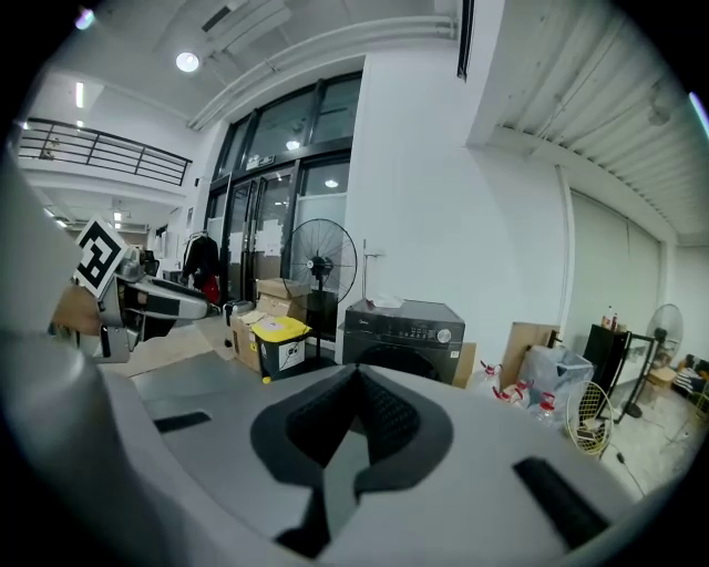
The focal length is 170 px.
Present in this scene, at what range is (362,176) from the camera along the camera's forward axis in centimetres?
154.8

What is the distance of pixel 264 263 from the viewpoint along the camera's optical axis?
94.62 inches

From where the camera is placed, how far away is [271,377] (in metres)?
1.157

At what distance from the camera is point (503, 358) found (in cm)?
124.4

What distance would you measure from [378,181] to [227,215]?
2.982 meters

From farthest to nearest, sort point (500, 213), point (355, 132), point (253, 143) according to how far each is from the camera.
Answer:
point (253, 143), point (355, 132), point (500, 213)

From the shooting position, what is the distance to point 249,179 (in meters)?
2.454

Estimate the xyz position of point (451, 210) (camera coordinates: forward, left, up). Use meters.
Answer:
(1.328, -0.859, 0.652)

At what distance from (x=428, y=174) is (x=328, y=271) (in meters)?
1.325

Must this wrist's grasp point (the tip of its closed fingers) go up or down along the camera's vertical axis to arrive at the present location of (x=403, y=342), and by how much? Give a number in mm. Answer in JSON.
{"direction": "down", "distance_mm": 235}

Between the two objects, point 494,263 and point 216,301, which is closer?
point 494,263

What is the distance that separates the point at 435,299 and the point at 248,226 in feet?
9.602

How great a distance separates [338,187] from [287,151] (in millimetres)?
1162

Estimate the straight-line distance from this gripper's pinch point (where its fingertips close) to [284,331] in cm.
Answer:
126.3

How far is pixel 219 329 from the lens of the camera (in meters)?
2.082

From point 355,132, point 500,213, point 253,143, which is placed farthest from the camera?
point 253,143

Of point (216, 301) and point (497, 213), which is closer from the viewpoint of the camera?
point (497, 213)

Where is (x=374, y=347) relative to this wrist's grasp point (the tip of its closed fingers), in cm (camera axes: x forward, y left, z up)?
(70.9, -10.1, -27.4)

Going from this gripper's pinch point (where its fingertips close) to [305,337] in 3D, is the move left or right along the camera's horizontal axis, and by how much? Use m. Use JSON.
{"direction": "left", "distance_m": 0.410}

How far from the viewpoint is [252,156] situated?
2.568 m

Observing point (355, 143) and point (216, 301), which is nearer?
point (355, 143)

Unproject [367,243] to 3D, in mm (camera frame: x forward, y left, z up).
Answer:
(1582, -104, 384)

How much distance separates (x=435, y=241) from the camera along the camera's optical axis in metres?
1.394

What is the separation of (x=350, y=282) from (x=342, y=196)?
3.800 ft

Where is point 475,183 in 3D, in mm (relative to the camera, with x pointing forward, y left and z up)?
(1229, -1114, 932)

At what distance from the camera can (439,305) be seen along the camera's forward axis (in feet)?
3.568

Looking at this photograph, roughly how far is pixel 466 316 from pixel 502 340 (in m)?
0.468
